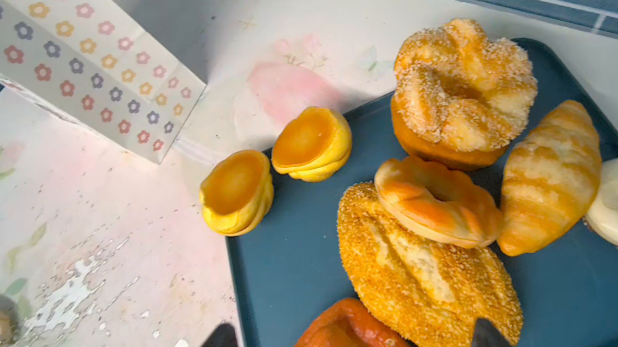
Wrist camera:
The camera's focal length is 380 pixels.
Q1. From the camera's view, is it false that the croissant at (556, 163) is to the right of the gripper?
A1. no

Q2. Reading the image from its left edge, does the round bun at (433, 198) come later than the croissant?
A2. no

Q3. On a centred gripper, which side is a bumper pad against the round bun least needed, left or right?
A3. left

